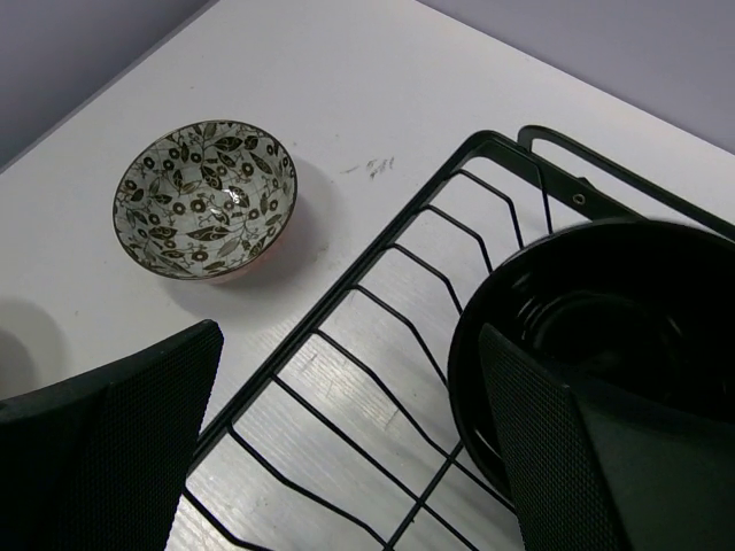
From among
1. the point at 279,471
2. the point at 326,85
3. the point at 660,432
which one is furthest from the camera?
the point at 326,85

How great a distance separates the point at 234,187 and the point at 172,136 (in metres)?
0.054

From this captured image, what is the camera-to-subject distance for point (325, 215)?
1.111 ft

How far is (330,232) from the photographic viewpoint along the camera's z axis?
0.333 meters

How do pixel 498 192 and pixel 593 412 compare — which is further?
pixel 498 192

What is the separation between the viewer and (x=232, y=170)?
329 mm

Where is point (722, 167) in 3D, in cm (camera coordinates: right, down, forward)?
(27.1, -8.5, 33.7)

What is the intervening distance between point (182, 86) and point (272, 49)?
8.8 cm

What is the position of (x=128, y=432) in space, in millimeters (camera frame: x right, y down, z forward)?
(-49, 32, 93)

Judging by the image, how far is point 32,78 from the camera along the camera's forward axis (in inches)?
15.35

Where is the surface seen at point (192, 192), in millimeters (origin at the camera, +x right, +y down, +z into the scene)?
(-127, -63, 328)

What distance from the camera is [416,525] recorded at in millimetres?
257

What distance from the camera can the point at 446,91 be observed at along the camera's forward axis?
38.0 cm

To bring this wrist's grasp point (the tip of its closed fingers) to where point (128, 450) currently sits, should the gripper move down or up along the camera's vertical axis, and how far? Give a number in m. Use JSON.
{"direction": "down", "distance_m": 0.018}

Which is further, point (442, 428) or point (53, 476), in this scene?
point (442, 428)

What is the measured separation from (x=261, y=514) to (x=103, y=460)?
0.207 metres

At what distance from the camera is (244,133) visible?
0.305m

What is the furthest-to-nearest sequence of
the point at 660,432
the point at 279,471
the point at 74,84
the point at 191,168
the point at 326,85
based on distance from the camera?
1. the point at 74,84
2. the point at 326,85
3. the point at 191,168
4. the point at 279,471
5. the point at 660,432

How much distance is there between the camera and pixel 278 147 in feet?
0.968

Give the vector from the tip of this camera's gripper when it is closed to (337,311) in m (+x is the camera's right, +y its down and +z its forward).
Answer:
(-0.014, 0.005, 0.160)

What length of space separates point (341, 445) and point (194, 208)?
19.7 cm

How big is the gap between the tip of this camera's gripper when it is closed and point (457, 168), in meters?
0.098

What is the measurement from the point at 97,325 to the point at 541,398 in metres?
0.313

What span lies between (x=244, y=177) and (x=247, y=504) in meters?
0.219

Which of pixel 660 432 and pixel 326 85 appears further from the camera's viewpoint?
pixel 326 85

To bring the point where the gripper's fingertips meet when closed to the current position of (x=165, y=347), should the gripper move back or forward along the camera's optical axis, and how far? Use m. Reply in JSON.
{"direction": "back", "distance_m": 0.033}

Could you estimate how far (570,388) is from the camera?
0.293 feet
